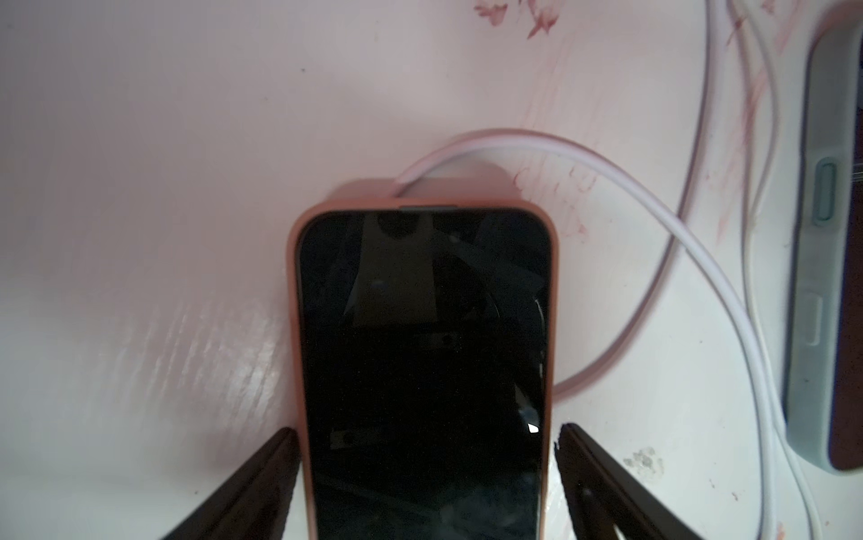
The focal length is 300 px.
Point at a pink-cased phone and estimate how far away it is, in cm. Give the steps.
Pixel: (422, 373)
Edges: (301, 372), (546, 372)
Apparent size = 546 - 301 = 245 px
Real size ≈ 7.3 cm
Depth = focal length * real size / apparent size = 300 * 7.3 / 245 = 8.9 cm
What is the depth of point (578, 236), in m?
0.102
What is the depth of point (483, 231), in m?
0.087
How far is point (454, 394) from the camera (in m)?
0.092
